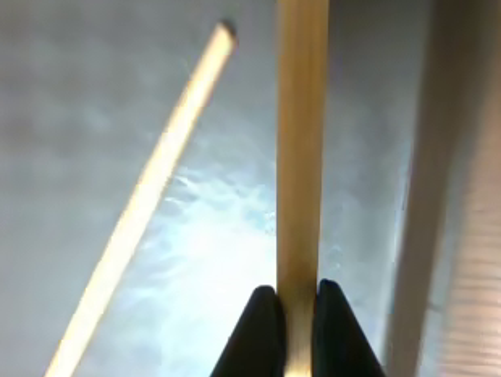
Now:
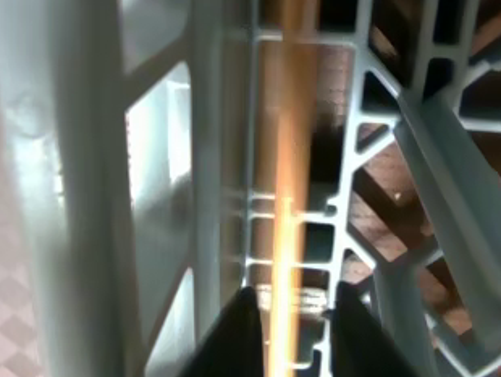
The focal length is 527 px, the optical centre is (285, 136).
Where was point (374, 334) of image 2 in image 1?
on the gripper
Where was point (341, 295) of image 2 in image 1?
on the gripper
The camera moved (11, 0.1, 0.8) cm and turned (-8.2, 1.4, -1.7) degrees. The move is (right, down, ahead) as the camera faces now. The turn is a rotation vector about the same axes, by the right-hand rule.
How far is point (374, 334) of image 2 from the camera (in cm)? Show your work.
Match in image 1: it moves with the camera, so can't triangulate
Estimated depth ~ 7.3 cm
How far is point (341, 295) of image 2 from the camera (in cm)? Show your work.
Match in image 1: it moves with the camera, so can't triangulate
Estimated depth ~ 8.7 cm
